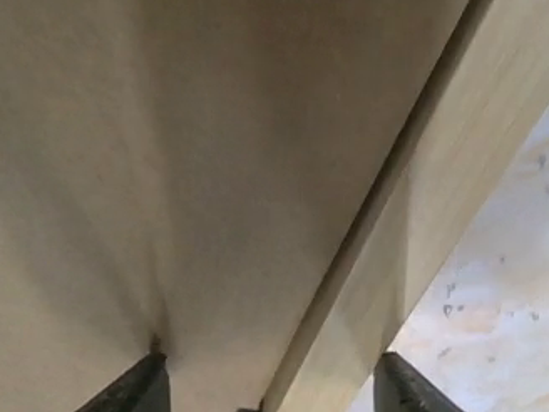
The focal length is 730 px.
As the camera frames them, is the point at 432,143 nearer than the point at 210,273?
Yes

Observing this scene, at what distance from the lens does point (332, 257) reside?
0.428 ft

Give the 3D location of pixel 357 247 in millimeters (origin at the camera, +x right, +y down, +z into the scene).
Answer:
(15, 7, 127)

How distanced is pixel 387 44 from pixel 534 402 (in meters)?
0.133

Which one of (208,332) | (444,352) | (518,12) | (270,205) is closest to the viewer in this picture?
(518,12)

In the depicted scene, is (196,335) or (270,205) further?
(196,335)

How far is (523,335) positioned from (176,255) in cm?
8.9

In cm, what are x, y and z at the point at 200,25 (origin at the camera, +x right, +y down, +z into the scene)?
(-1.0, -2.3, 9.6)

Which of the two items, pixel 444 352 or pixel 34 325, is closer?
pixel 34 325

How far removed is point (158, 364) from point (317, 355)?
3.3 centimetres

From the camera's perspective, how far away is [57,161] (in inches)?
4.36

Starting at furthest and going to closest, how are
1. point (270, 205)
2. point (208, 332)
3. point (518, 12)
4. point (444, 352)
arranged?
point (444, 352)
point (208, 332)
point (270, 205)
point (518, 12)

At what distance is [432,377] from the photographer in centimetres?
17.9

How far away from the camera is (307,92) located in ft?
0.343

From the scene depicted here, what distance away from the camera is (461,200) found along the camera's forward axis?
120 millimetres

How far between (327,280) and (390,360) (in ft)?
0.067

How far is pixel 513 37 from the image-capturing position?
0.098 metres

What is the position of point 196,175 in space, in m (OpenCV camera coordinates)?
(-0.012, -0.005, 0.115)

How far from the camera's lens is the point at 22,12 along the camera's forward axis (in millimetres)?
93

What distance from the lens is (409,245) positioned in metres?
0.127

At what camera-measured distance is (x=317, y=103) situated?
0.348ft

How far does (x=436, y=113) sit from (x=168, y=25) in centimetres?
4.0
